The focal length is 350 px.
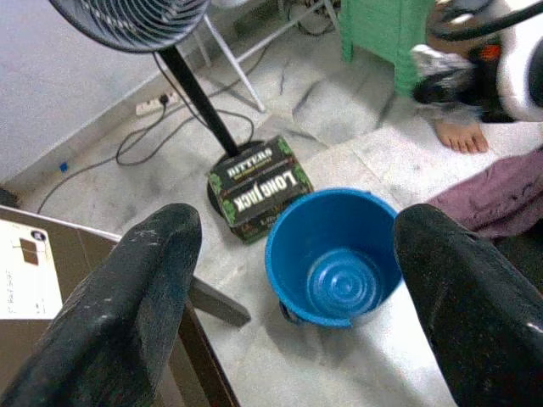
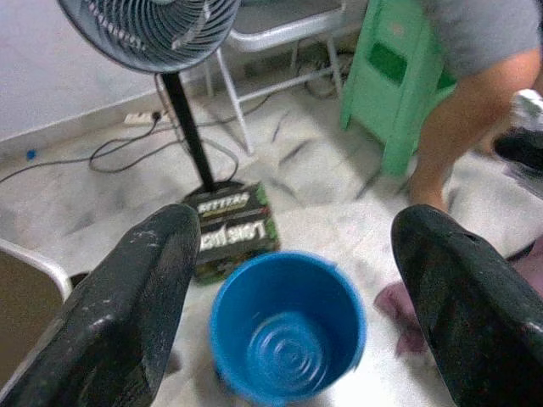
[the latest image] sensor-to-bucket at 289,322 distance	81 cm
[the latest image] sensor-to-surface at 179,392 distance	74 cm
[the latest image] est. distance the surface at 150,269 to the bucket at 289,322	80 cm
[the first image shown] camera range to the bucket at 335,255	86 cm
